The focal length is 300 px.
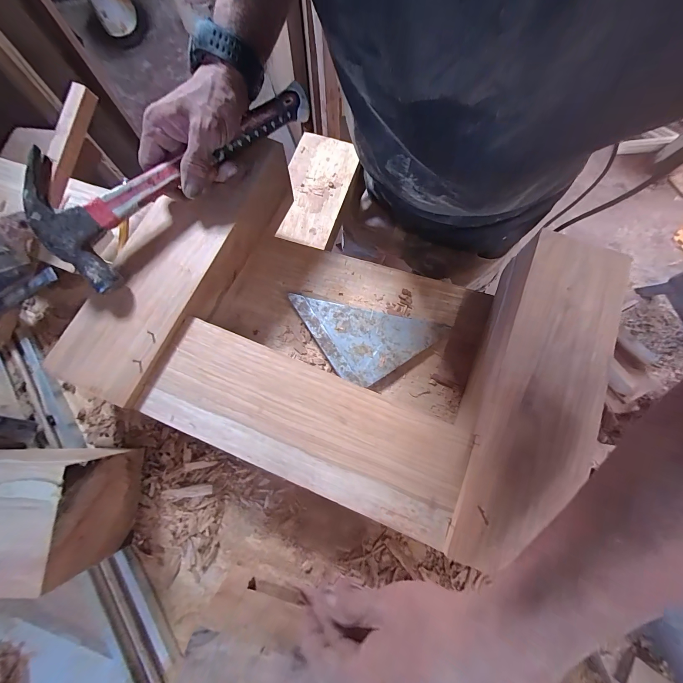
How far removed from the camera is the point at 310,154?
57.5 cm

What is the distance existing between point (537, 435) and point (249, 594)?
323 mm

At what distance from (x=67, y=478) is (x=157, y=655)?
22.1cm

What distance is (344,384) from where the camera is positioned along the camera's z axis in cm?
31.7

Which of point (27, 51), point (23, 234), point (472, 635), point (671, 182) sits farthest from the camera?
point (671, 182)

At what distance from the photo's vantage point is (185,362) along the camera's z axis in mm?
325

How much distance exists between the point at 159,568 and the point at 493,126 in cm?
52.7

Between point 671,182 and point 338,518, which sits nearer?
point 338,518

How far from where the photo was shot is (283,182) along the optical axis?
425 millimetres

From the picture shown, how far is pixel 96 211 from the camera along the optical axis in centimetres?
30.0

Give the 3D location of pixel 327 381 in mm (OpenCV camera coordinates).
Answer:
(-15, 42, 318)

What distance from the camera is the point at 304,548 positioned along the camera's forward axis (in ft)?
1.158

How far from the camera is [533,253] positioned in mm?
345

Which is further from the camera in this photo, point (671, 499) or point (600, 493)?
point (600, 493)

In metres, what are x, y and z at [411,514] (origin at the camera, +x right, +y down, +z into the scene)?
(0.065, 0.163, 0.284)

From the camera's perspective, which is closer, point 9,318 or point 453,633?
point 453,633

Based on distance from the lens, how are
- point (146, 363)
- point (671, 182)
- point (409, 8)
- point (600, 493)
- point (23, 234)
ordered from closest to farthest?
point (409, 8) < point (600, 493) < point (146, 363) < point (23, 234) < point (671, 182)

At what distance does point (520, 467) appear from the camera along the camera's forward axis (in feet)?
0.935

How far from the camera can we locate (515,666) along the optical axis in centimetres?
18.4

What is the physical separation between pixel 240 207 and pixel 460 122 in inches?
9.98

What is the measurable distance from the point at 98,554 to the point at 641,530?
43.8 cm

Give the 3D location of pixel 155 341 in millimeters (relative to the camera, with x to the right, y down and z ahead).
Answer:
(-195, 0, 317)

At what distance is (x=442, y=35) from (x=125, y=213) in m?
0.320
